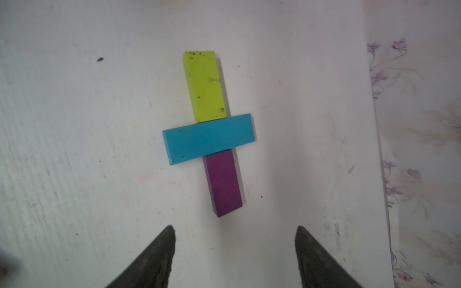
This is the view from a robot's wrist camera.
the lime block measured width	0.03 meters
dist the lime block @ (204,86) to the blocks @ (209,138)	0.05 meters
